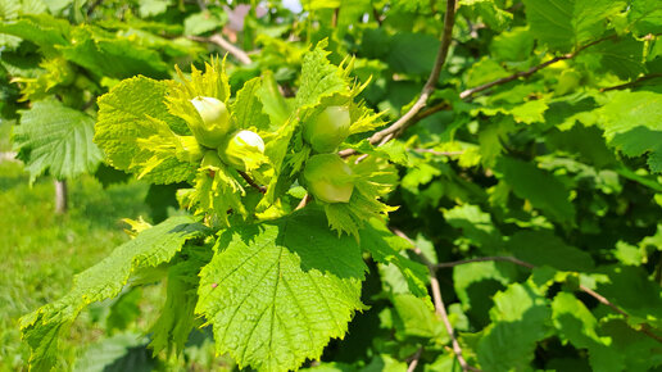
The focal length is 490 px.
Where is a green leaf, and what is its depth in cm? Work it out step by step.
Pixel: (113, 55)
Endpoints: (59, 48), (167, 69)
Size in the image = √((167 - 59)² + (69 - 48)²) = 110 px
Real size ≈ 6.4 cm
Distance from the camera = focal length × real size / size in the image = 490 × 6.4 / 110 = 28.5 cm
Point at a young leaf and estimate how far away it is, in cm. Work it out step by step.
Pixel: (141, 131)
Endpoints: (114, 86), (171, 182)
Size in the image = √((171 - 114)² + (182 - 86)²) = 112 px
Real size ≈ 3.7 cm
Distance from the camera = focal length × real size / size in the image = 490 × 3.7 / 112 = 16.2 cm
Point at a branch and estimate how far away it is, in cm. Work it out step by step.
Pixel: (530, 71)
Endpoints: (459, 96), (615, 36)
Size in the image = √((615 - 459)² + (96 - 36)²) = 167 px
Real size ≈ 9.9 cm
Distance from the camera = focal length × real size / size in the image = 490 × 9.9 / 167 = 29.0 cm
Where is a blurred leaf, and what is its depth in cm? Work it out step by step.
Pixel: (57, 141)
Endpoints: (21, 121), (98, 163)
Size in the image = √((98 - 21)² + (163 - 121)²) = 88 px
Real size ≈ 5.1 cm
Distance from the camera = focal length × real size / size in the image = 490 × 5.1 / 88 = 28.4 cm
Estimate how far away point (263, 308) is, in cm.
15.2
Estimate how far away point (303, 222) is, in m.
0.174
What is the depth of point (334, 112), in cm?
15.2
